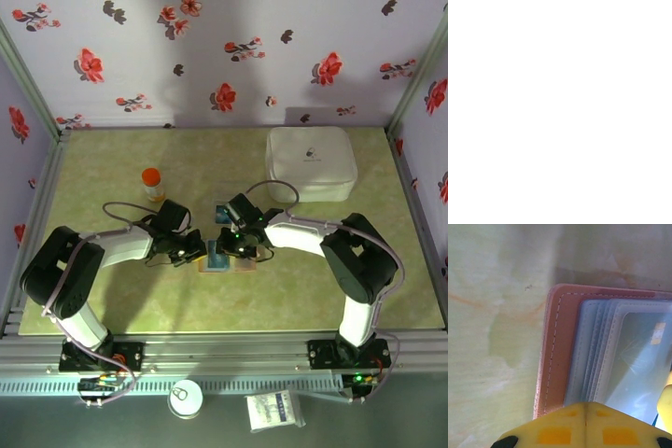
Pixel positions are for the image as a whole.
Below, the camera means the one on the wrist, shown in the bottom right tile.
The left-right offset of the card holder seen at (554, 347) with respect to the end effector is 1.1 centimetres left.
